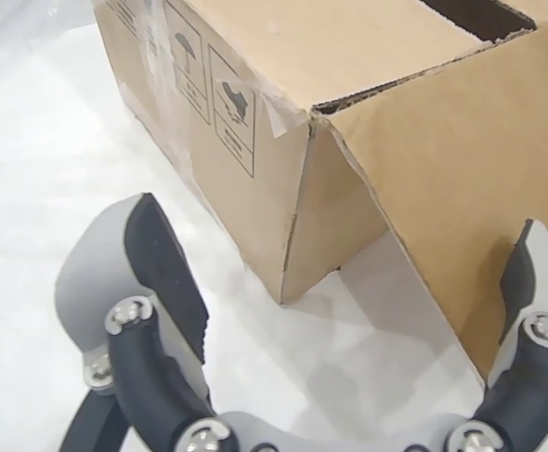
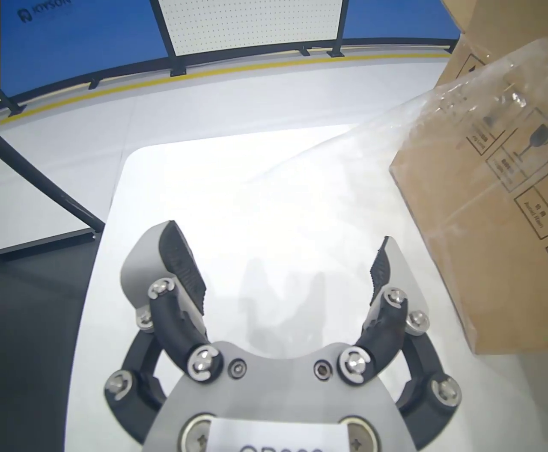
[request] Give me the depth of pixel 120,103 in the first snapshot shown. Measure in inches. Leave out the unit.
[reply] 13.4
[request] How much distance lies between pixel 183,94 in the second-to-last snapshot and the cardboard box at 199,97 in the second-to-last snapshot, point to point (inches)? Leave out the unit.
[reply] 1.0
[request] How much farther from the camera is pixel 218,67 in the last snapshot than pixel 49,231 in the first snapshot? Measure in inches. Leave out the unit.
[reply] 58.0
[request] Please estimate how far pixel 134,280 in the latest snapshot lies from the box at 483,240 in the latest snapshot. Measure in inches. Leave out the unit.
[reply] 9.5
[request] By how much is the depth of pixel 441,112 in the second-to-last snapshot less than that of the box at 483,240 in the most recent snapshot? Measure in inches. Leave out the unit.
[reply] 1.0
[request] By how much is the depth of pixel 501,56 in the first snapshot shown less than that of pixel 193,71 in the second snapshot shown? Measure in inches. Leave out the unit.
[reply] 61.6
